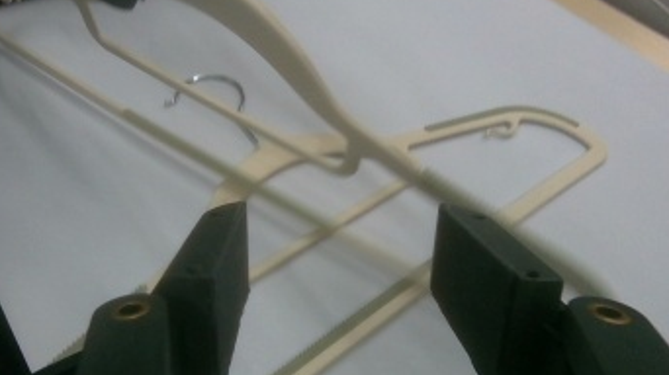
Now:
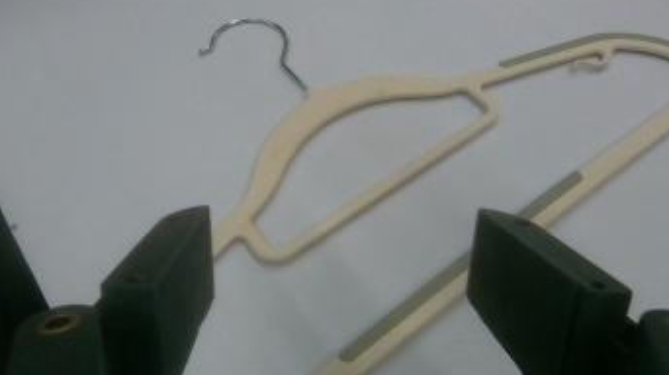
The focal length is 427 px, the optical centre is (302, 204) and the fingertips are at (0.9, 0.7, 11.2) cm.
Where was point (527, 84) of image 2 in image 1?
[447, 147]
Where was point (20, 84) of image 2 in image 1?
out of view
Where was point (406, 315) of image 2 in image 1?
[329, 345]
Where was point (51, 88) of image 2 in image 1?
[25, 126]
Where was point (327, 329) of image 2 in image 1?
[260, 356]
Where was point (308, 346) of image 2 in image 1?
out of view
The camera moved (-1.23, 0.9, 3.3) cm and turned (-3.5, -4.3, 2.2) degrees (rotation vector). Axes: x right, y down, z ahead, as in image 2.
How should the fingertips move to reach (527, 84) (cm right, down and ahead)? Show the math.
Match in image 1: (447, 147)
Lens distortion: small
Corrected for the turn = (447, 147) rotated by (3.5, 4.3, -2.2) degrees = (483, 112)
Parallax in x = 483 - 527 = -44 px
Pixels from centre = 483 - 302 = 181 px
Depth = (focal length * move right - pixels from centre * move ahead) / parallax = (427 * (-1.23) - 181 * 3.3) / (-44) = (-525.21 - 597.3) / (-44) = -1122.51 / (-44) = 25.5 cm
Right of the camera: about 13.6 cm
Down from the camera: about -7.2 cm
From the fingertips = (right, down, depth) - fingertips = (13.6, -7.2, 25.5) - (0.9, 0.7, 11.2) = (12.7, -7.9, 14.3) cm
If I closed now, would that point be between the fingertips? no
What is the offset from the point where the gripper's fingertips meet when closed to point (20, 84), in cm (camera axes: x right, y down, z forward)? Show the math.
Match in image 1: out of view, so can't triangulate
Depth by eye: about 24.0 cm
Right of the camera: about -16.0 cm
Down from the camera: about -6.8 cm
From the fingertips = (right, down, depth) - fingertips = (-16.0, -6.8, 24.0) - (0.9, 0.7, 11.2) = (-16.9, -7.5, 12.8) cm
If I closed now, would that point be between the fingertips? no
